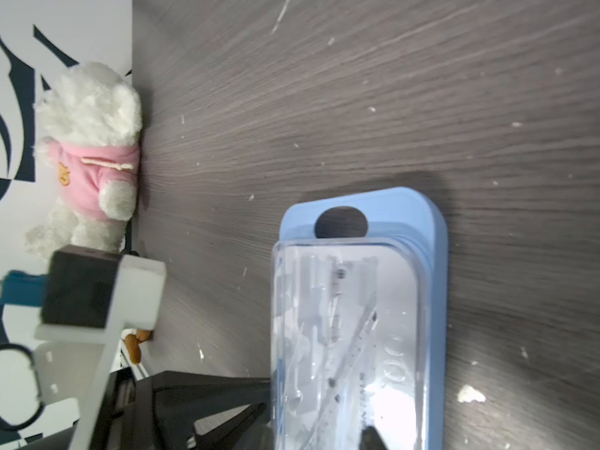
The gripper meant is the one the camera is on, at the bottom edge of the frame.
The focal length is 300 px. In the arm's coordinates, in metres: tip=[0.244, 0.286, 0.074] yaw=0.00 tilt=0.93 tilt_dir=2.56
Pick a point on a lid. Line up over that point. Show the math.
Lid: pixel (394, 322)
Going straight down, the gripper lands at: (404, 400)
Error right in the picture ≈ -0.004 m
Error up in the picture ≈ 0.029 m
Picture right, in the arm's axes = (cos(yaw), sin(yaw)) = (cos(0.00), sin(0.00)) = (1.000, 0.000)
Picture up, in the arm's axes = (-sin(yaw), cos(yaw)) = (0.000, 1.000)
Move = error right × picture right + error up × picture up = -0.004 × (1.000, 0.000) + 0.029 × (0.000, 1.000) = (-0.004, 0.029) m
Target = tip + move = (0.244, 0.286) + (-0.004, 0.029) = (0.240, 0.315) m
Length of the move = √((-0.004)² + 0.029²) = 0.029 m
Lined up before the move (within 0.02 m)? 0.029 ≥ 0.02, so no
